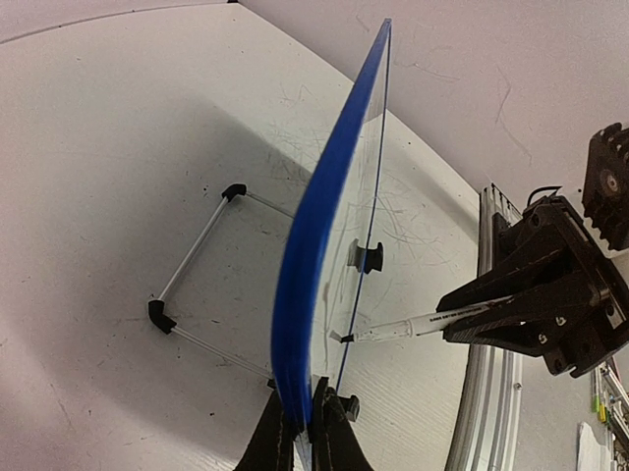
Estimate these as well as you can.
Query: Sideways adjustment for the marker located at 425,324 (centimetres)?
Result: 5.8 centimeters right.
Query: What is the remaining forward travel for the fingers to reach the marker located at 425,324 (centimetres)?
Result: 5.6 centimeters.
